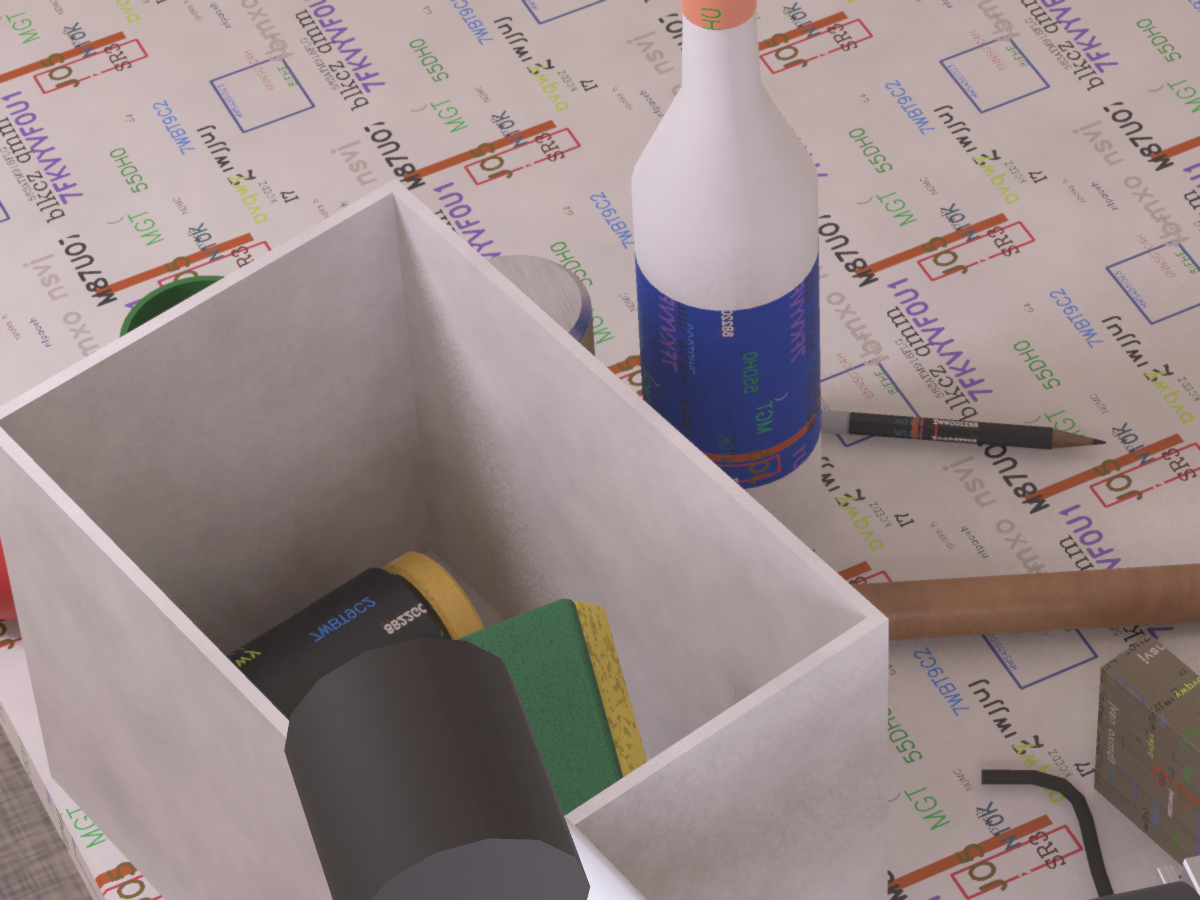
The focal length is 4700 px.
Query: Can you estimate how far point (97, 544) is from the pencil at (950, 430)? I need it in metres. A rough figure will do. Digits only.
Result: 0.5
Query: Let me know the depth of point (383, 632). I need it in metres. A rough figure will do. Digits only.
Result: 1.9
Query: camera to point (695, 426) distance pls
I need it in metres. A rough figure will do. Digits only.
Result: 2.0
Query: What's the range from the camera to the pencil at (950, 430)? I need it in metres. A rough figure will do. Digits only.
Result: 2.1
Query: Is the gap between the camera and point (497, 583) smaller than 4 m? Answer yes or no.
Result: Yes.
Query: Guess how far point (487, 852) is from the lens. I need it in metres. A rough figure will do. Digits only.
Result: 1.4
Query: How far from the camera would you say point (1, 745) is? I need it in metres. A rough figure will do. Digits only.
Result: 3.1
